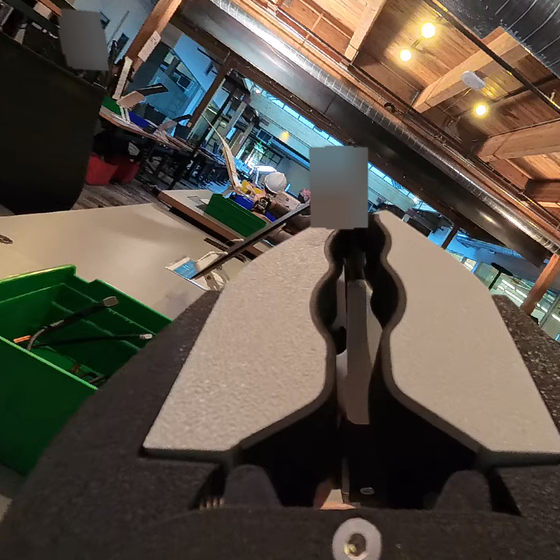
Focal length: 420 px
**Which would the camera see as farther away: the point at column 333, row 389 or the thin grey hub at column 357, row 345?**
the thin grey hub at column 357, row 345

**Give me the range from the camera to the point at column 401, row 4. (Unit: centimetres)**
~425.6 centimetres

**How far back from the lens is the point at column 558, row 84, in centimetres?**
~351.0 centimetres

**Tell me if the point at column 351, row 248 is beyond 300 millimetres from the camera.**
no

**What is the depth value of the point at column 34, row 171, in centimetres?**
~146.2 centimetres

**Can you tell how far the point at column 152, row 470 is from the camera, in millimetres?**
~67 millimetres

